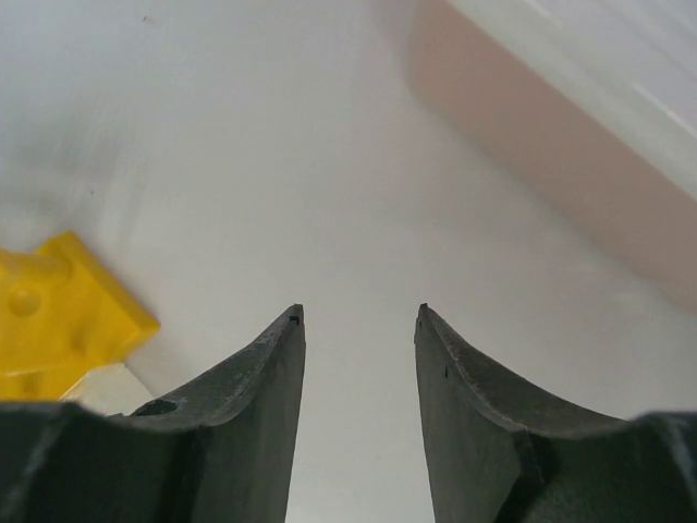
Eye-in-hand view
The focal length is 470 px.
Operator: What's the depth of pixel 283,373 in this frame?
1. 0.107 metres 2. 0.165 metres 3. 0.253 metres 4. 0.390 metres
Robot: 1.
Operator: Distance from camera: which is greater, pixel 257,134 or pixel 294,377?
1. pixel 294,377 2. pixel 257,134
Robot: 2.
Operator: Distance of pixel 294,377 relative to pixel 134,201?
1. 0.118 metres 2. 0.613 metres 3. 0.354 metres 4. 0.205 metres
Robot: 4.
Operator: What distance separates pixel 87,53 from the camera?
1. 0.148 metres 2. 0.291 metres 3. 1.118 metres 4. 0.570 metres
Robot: 2.
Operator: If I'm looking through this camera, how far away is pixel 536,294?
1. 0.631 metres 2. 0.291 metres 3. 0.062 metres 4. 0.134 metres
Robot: 2.
